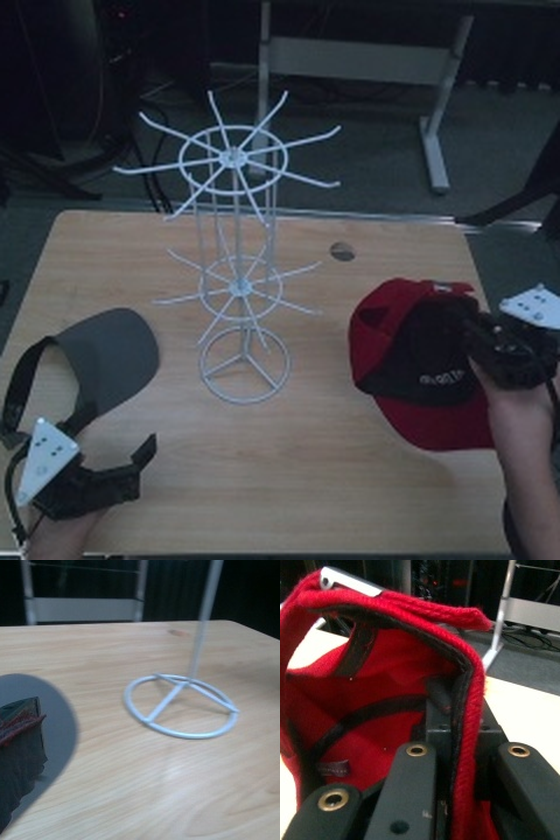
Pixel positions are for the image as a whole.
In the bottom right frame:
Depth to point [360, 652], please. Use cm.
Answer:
~12.8cm.
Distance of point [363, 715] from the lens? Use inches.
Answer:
~6.7in.
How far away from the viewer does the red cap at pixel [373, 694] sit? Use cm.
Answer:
~16.3cm.
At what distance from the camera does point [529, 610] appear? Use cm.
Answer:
~155.2cm.
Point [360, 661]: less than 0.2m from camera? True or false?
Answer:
True.
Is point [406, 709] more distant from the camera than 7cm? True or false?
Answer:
True.
